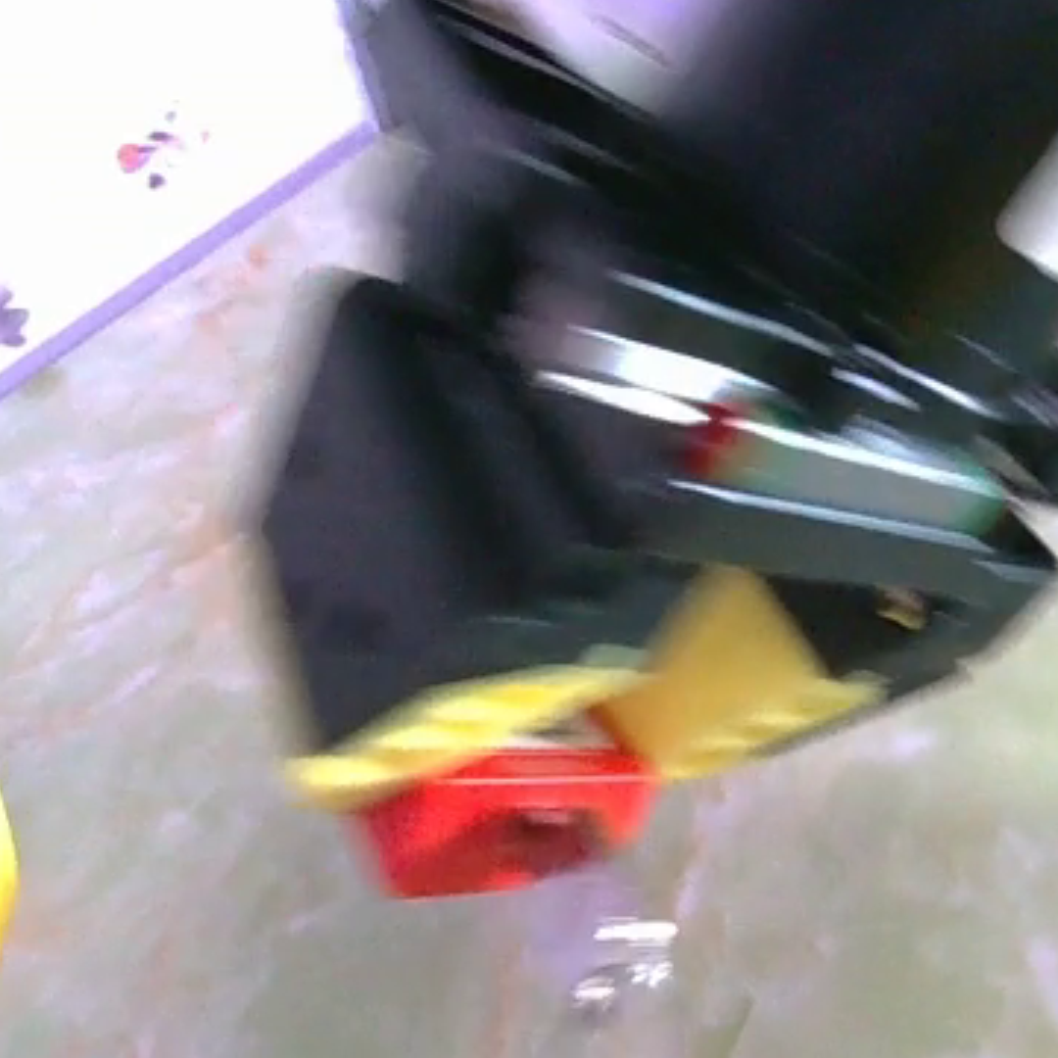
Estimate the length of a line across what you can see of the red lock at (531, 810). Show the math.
Physical span ≈ 3.8 cm
Endpoints: (382, 872), (643, 765)
Apparent span = sqrt((643 - 382)^2 + (872 - 765)^2) = 282 px
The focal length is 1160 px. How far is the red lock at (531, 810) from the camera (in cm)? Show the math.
Depth = focal length * physical span / apparent span = 1160 * 3.8 / 282 = 15.6 cm
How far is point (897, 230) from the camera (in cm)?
10.8
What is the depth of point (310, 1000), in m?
0.305
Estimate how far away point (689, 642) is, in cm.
14.7
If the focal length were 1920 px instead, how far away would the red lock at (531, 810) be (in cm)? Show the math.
Depth = focal length * physical span / apparent span = 1920 * 3.8 / 282 = 25.9 cm
